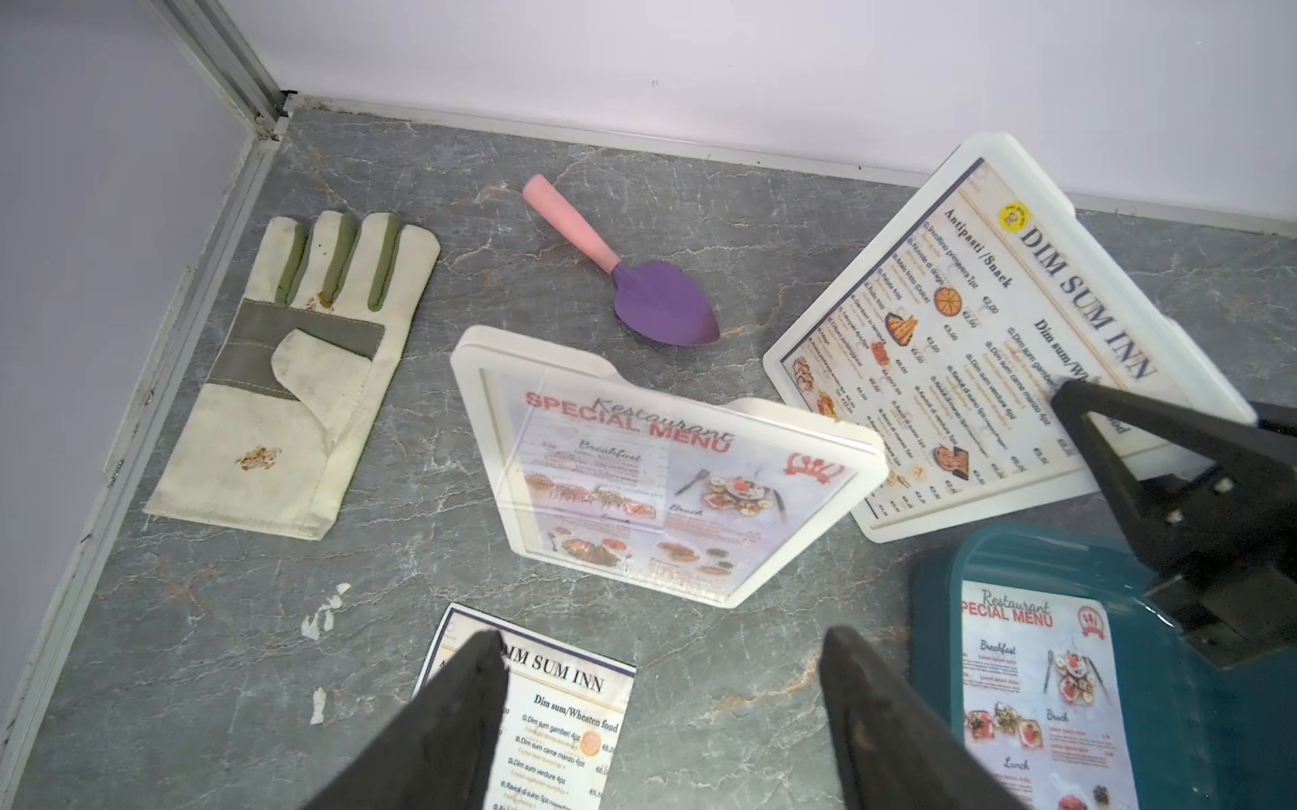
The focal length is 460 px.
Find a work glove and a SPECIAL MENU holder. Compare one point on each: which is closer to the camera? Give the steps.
Work glove: pixel (295, 378), depth: about 35.9 cm
SPECIAL MENU holder: pixel (667, 478), depth: about 20.8 cm
Depths: 20.8 < 35.9
Answer: SPECIAL MENU holder
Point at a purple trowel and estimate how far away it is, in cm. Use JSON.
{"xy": [653, 302], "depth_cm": 40.9}
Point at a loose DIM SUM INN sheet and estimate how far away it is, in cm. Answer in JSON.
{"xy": [561, 701], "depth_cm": 31.3}
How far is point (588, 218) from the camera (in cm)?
44.1
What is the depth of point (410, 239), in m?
0.40
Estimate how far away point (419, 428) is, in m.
0.36
